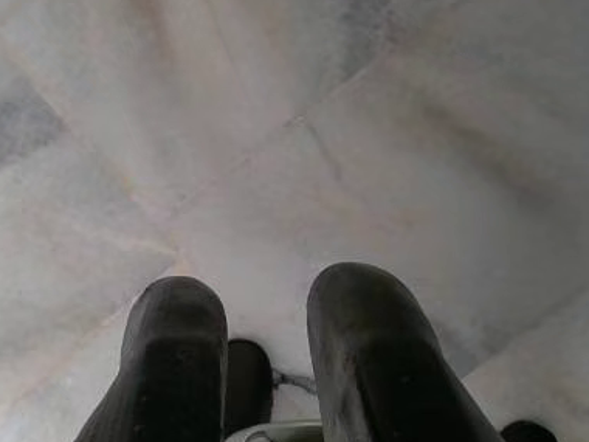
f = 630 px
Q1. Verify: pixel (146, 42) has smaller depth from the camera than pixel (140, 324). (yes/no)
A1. No.

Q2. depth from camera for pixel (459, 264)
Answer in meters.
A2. Pixel (459, 264) sits about 0.678 m away.

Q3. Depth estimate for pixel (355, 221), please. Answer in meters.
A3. The camera is 0.673 m from pixel (355, 221).

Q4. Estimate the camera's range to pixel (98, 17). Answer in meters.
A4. About 0.670 m.

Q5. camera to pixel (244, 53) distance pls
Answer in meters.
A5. 0.682 m.

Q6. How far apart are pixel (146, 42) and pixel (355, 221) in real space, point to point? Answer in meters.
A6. Just about 0.289 m.

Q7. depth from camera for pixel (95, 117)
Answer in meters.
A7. Around 0.657 m.

